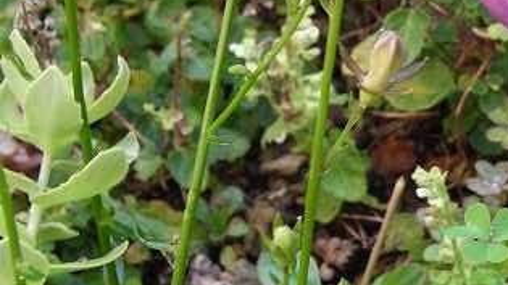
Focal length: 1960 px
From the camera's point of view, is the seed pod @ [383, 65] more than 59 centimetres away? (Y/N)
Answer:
N
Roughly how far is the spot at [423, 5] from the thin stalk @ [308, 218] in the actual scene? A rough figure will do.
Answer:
17 centimetres
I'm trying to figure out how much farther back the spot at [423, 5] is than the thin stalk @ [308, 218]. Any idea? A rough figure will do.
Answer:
16 centimetres
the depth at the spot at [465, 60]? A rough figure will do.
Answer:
51 centimetres
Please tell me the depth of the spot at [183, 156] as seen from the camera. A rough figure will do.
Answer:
51 centimetres
